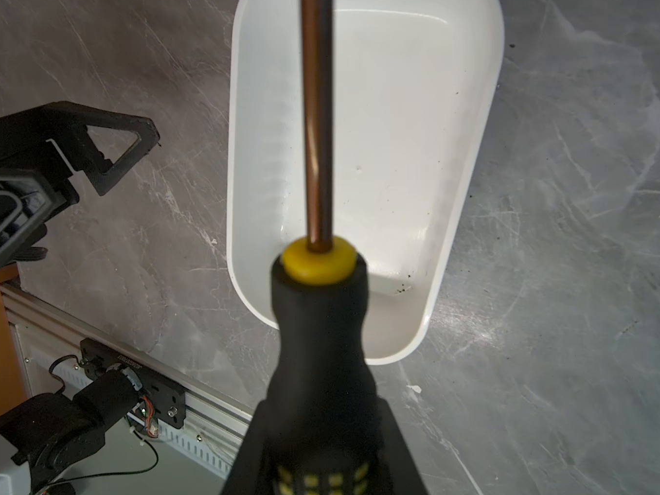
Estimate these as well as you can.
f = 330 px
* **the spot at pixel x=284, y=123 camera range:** 27.3 centimetres
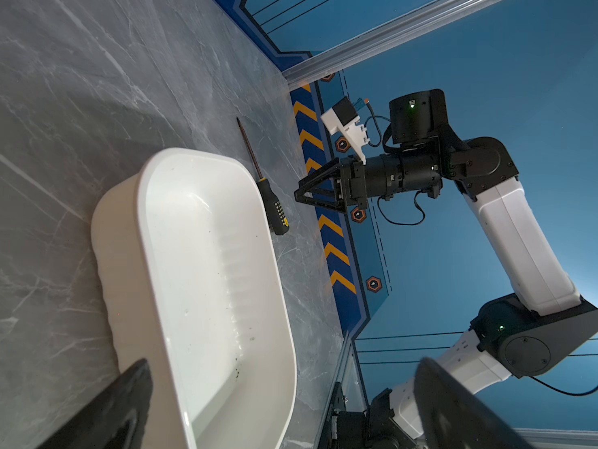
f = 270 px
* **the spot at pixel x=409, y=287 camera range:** 80.9 centimetres
